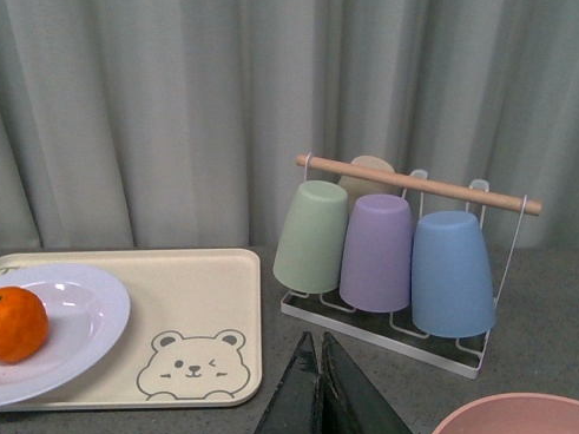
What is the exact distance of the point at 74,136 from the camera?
0.59m

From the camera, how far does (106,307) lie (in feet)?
1.76

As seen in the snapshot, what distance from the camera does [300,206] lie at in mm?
497

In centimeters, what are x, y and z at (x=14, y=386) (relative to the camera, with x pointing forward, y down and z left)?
(41.9, 15.9, 25.8)

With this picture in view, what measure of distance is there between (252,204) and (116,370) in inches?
12.52

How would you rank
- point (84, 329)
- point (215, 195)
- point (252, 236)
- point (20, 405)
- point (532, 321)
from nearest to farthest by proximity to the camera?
point (20, 405)
point (84, 329)
point (532, 321)
point (215, 195)
point (252, 236)

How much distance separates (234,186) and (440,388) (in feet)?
1.22

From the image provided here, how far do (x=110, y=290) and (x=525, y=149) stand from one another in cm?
59.9

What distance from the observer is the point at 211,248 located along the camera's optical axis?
69.9 cm

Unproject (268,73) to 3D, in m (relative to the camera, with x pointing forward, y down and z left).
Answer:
(0.619, -0.186, 0.028)

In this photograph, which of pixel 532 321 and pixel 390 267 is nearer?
pixel 390 267

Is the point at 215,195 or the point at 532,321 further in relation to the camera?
the point at 215,195

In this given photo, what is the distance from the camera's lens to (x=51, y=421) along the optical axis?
1.382ft

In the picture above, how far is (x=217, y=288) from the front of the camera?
0.61m

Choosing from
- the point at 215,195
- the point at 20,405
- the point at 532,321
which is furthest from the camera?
the point at 215,195

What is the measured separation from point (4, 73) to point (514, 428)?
0.67m

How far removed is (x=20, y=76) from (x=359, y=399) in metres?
0.64

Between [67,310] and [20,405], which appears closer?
[20,405]

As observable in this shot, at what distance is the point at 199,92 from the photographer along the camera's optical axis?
1.932 feet

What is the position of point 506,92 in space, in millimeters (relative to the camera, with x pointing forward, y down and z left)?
(666, -171, -298)

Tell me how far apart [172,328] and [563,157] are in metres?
0.57

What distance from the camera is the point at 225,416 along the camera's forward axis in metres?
0.43

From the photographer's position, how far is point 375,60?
0.62 metres
